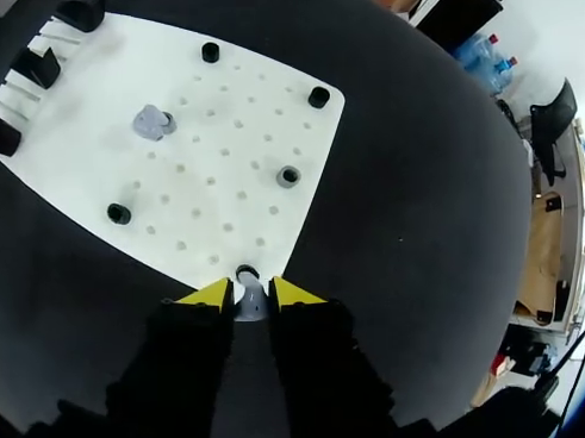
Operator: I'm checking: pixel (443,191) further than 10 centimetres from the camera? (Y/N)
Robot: Y
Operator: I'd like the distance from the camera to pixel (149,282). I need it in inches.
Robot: 5.1 inches
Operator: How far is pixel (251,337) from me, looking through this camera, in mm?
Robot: 144 millimetres
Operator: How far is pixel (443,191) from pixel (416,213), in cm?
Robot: 4.3 centimetres
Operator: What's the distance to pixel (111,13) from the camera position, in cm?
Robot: 11.6 centimetres
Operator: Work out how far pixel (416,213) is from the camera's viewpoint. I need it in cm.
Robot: 18.2 centimetres
